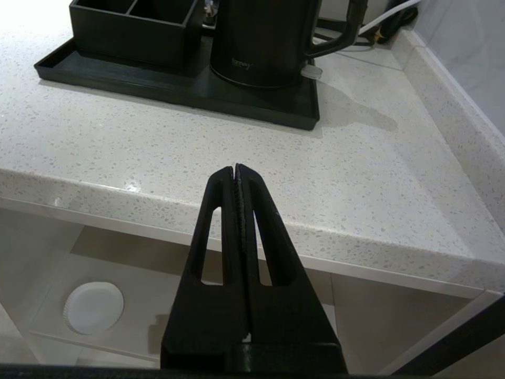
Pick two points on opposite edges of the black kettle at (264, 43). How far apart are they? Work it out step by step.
True span ≈ 17.9 cm
Edges: (213, 43), (352, 43)
Apparent span = 352 − 213 = 139 px
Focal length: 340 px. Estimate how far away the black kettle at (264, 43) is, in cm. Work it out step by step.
Distance = focal length × true span / apparent span = 340 × 17.9 / 139 = 43.8 cm
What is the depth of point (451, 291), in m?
0.321
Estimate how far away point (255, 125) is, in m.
0.396
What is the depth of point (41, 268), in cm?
60.6
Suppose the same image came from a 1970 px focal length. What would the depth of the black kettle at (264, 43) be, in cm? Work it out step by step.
Distance = focal length × true span / apparent span = 1970 × 17.9 / 139 = 253.7 cm
